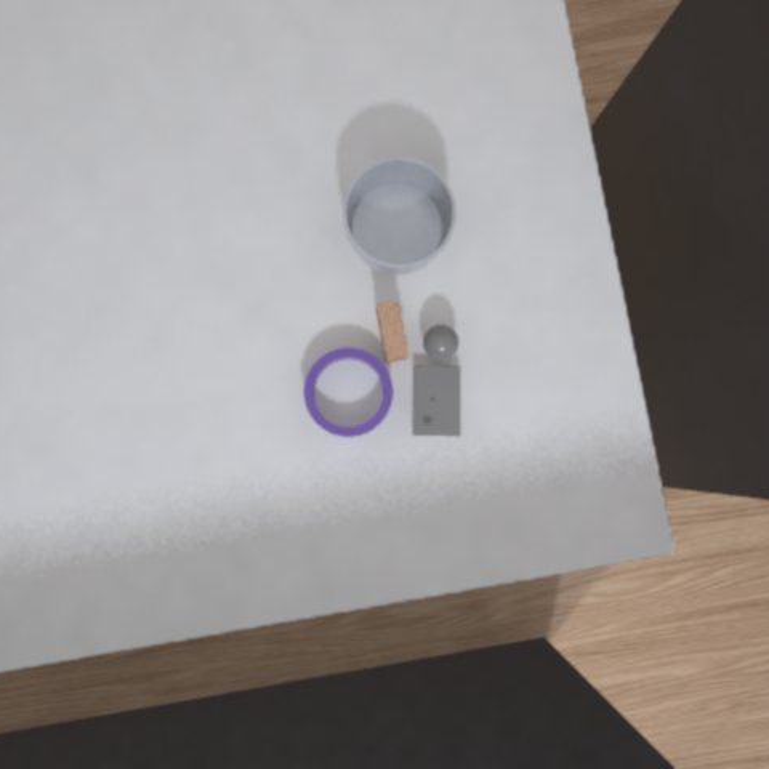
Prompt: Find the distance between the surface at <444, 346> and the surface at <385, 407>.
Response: approx. 91 millimeters

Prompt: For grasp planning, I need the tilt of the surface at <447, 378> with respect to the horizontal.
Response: approx. 0 degrees

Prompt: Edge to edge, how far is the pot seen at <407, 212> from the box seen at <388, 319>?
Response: approx. 31 millimeters

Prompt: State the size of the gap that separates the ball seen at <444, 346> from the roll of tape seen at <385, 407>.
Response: approx. 47 millimeters

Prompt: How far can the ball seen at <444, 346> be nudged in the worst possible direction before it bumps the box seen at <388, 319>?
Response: approx. 19 millimeters

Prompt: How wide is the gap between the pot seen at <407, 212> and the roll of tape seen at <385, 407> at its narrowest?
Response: approx. 88 millimeters

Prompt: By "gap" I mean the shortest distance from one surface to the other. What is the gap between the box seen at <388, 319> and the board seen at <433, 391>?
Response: approx. 11 millimeters

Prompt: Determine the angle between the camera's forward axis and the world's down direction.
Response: approx. 5 degrees

